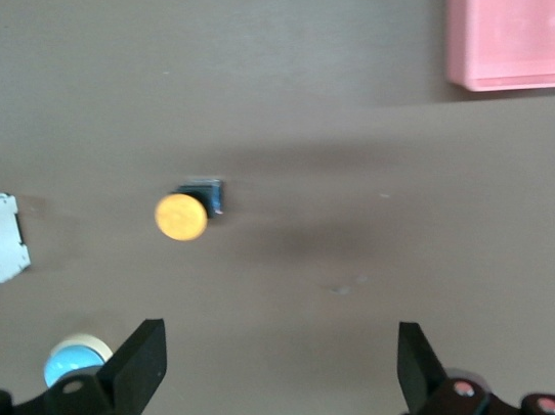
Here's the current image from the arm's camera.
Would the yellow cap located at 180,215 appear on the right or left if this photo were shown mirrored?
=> right
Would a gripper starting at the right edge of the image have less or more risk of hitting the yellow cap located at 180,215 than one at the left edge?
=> less
